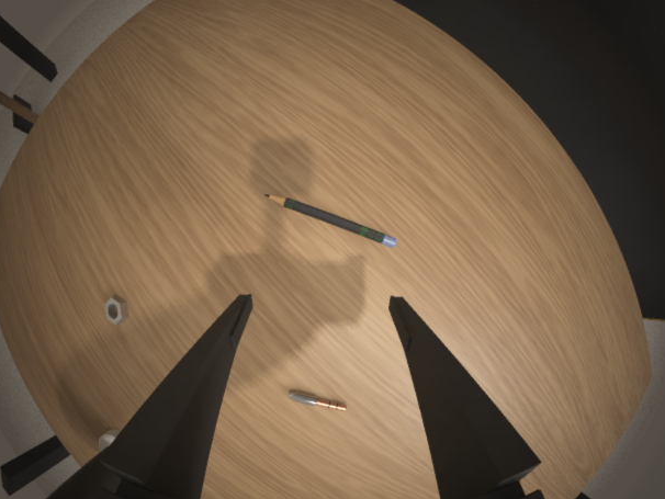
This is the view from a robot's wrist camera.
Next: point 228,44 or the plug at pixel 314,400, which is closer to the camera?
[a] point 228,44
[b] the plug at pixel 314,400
[b]
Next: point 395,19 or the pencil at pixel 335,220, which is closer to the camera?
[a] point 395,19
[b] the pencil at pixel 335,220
[b]
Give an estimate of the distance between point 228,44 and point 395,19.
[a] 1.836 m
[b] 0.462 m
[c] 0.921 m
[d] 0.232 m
[d]
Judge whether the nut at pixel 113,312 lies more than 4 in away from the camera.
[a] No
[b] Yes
[b]
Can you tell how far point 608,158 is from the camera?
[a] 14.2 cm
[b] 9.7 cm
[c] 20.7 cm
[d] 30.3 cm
[d]
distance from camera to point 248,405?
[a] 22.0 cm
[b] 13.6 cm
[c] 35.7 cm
[a]
